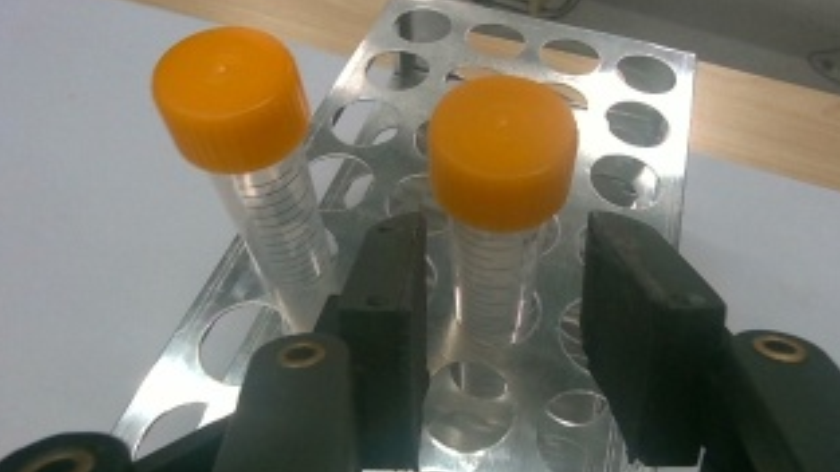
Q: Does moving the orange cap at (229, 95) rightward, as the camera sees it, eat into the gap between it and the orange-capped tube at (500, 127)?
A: yes
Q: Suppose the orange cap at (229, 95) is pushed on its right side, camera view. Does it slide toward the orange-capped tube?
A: no
